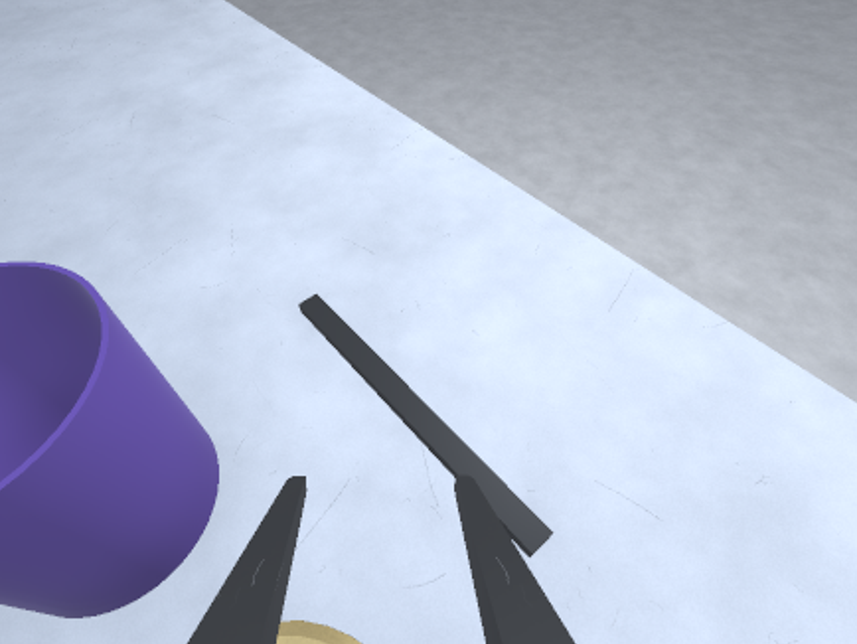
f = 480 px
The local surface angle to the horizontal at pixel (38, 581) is 90°.
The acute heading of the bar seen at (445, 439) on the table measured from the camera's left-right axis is 48°.
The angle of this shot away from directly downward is 38°.
